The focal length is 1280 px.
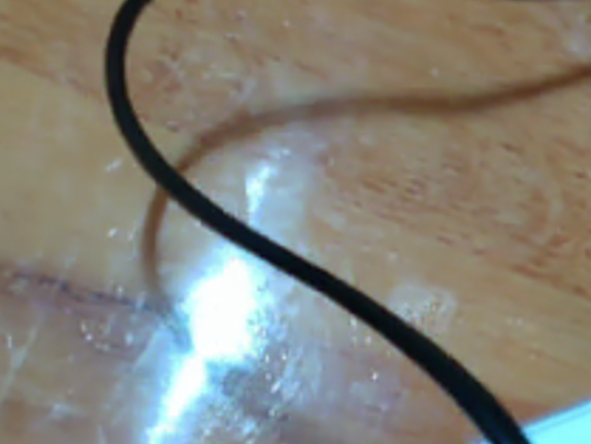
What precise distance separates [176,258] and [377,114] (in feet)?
0.18

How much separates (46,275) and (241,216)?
0.04 metres

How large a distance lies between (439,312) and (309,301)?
1.09 inches

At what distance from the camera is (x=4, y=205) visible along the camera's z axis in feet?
0.89

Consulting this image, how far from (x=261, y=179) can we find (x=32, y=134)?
0.05m

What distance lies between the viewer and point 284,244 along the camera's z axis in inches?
10.76

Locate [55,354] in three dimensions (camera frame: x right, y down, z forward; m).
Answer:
(-0.050, 0.028, 0.265)

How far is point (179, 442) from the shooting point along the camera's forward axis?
0.859 ft

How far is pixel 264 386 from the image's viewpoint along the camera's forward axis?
266mm

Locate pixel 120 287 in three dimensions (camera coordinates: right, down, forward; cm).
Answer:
(-3.7, 1.4, 26.9)

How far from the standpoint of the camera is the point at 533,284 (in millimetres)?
274

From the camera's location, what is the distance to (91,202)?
0.27 metres

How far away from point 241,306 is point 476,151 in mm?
61

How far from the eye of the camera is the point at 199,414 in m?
0.26

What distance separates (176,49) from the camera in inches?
11.13

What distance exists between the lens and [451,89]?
0.28 meters

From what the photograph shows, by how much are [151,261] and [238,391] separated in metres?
0.03

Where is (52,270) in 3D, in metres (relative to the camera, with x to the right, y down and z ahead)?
(-0.052, 0.010, 0.269)
